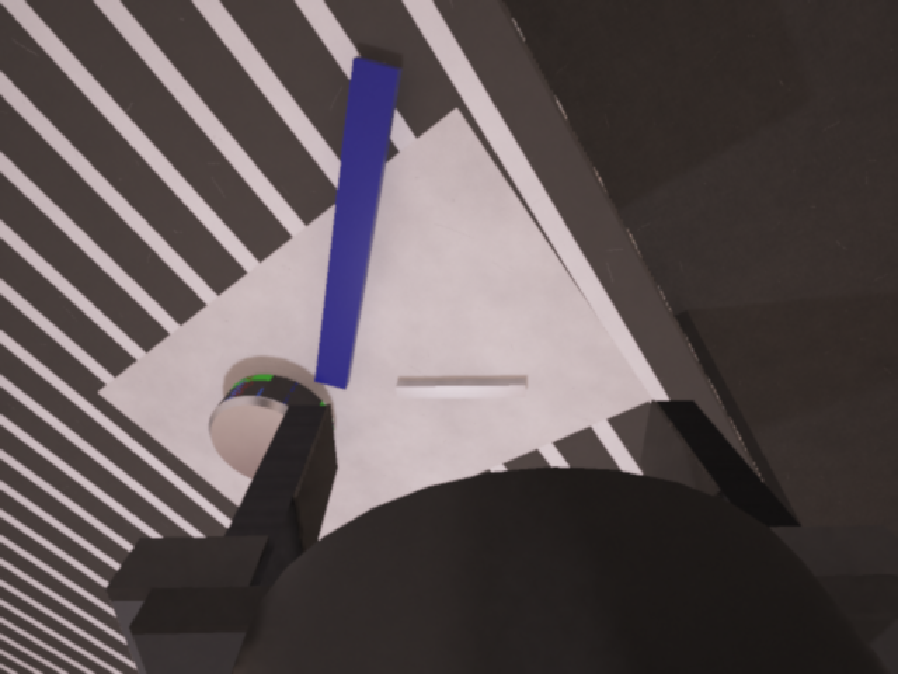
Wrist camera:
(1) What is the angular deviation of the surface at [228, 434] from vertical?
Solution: about 90°
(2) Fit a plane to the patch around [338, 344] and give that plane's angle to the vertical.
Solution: about 90°
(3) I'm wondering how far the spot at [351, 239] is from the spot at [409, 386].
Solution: about 4.4 in
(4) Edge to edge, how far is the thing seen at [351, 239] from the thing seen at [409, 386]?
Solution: about 1.3 in
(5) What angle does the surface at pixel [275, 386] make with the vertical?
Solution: about 0°
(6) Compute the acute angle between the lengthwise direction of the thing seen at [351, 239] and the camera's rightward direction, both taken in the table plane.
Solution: about 76°
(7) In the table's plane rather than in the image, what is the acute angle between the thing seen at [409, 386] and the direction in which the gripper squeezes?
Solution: about 6°
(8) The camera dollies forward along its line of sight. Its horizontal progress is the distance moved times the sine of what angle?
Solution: about 33°
